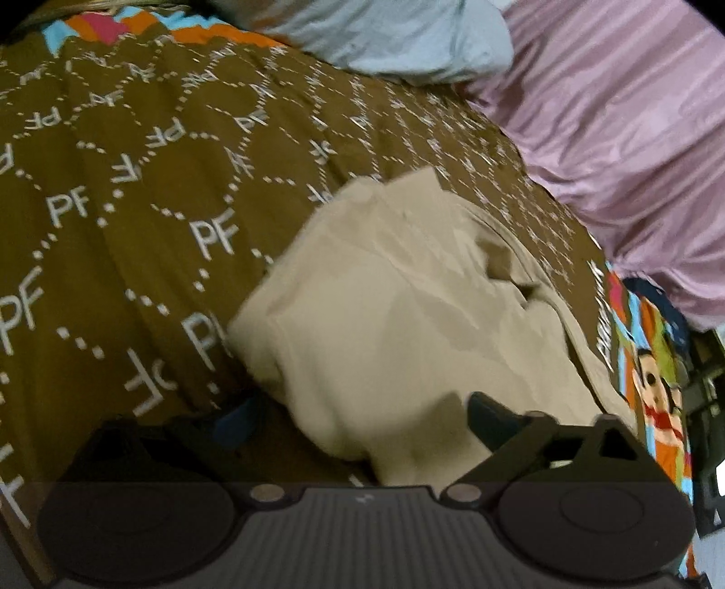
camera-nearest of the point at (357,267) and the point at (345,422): the point at (345,422)
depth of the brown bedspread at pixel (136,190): 14.9 centimeters
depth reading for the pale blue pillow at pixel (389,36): 45.6 centimeters
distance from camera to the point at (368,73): 48.8 centimeters
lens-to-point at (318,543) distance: 4.6 centimeters
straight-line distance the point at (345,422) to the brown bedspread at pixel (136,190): 16.8 centimeters
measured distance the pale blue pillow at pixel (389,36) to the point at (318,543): 68.2 centimeters
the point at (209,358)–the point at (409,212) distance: 20.1 centimeters
